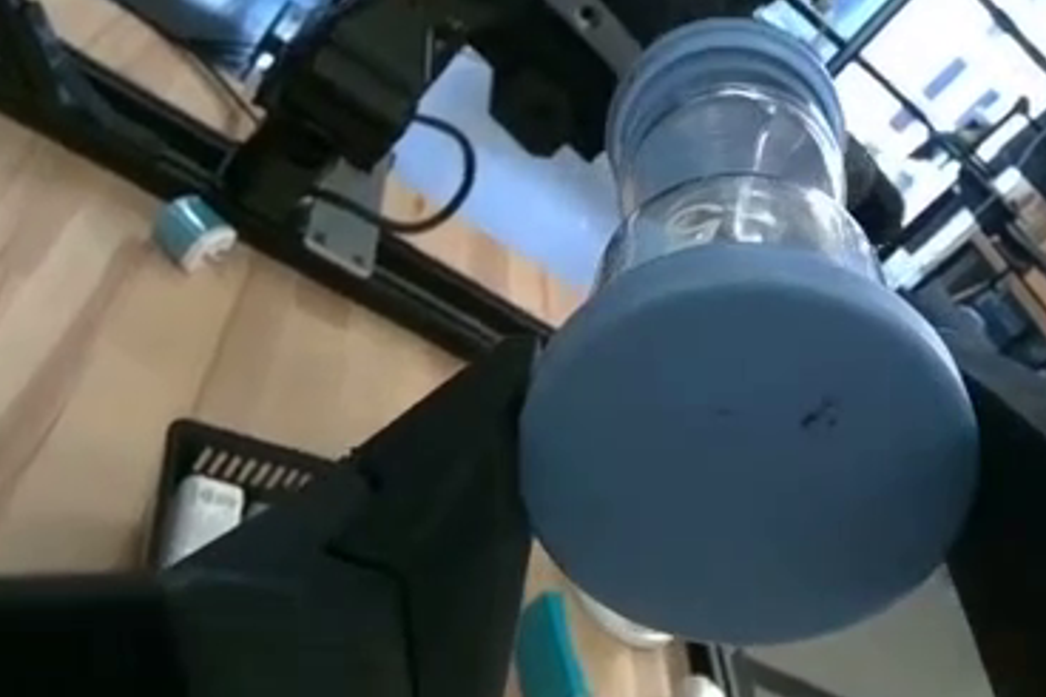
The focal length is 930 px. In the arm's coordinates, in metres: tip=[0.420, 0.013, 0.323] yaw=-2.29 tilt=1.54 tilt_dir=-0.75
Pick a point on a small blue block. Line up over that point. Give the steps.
Small blue block: at (552, 678)
Going straight down, the gripper lands at: (746, 382)
Offset right in the picture ≈ 0.170 m, ignoring height (the point only appears left of the landing spot because of the viewpoint)
Offset up in the picture ≈ 0.266 m, ignoring height (the point only appears below the landing spot because of the viewpoint)
Picture right, in the arm's axes = (cos(yaw), sin(yaw)) = (cos(-2.29), sin(-2.29)) = (-0.659, -0.752)
Picture up, in the arm's axes = (-sin(yaw), cos(yaw)) = (0.752, -0.659)
Move = offset right * picture right + offset up * picture up = 0.170 * (-0.659, -0.752) + 0.266 * (0.752, -0.659) = (0.088, -0.303) m
New position = tip + move = (0.420, 0.013) + (0.088, -0.303) = (0.508, -0.290) m
Distance to move = sqrt(0.088^2 + (-0.303)^2) = 0.316 m
Lined up before moving (within 0.02 m)? 0.316 >= 0.02, so no
